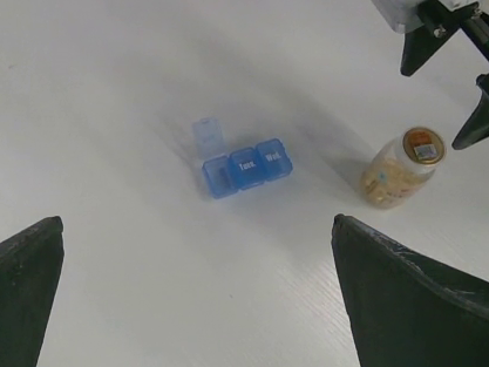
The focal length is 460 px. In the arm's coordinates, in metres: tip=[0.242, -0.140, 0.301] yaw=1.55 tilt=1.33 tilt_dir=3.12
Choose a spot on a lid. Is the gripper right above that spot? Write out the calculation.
Lid: pixel (425, 148)
Where the gripper would land: (199, 333)
Gap right in the image ≈ 0.194 m
Gap up in the image ≈ 0.139 m
Image right, in the arm's axes = (cos(yaw), sin(yaw)) = (cos(1.55), sin(1.55)) = (0.021, 1.000)
Image up, in the arm's axes = (-sin(yaw), cos(yaw)) = (-1.000, 0.021)
Move = gap right × image right + gap up × image up = 0.194 × (0.021, 1.000) + 0.139 × (-1.000, 0.021) = (-0.135, 0.197) m
Goal = tip + move = (0.242, -0.140) + (-0.135, 0.197) = (0.107, 0.057) m
Length of the move = √((-0.135)² + 0.197²) = 0.239 m
Lined up (within 0.02 m)? 0.239 ≥ 0.02, so no
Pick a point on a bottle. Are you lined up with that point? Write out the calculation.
Bottle: pixel (406, 162)
Where the gripper would land: (199, 333)
Gap right in the image ≈ 0.179 m
Gap up in the image ≈ 0.130 m
Image right, in the arm's axes = (cos(yaw), sin(yaw)) = (cos(1.55), sin(1.55)) = (0.021, 1.000)
Image up, in the arm's axes = (-sin(yaw), cos(yaw)) = (-1.000, 0.021)
Move = gap right × image right + gap up × image up = 0.179 × (0.021, 1.000) + 0.130 × (-1.000, 0.021) = (-0.126, 0.182) m
Goal = tip + move = (0.242, -0.140) + (-0.126, 0.182) = (0.116, 0.042) m
Length of the move = √((-0.126)² + 0.182²) = 0.221 m
Lined up (within 0.02 m)? 0.221 ≥ 0.02, so no
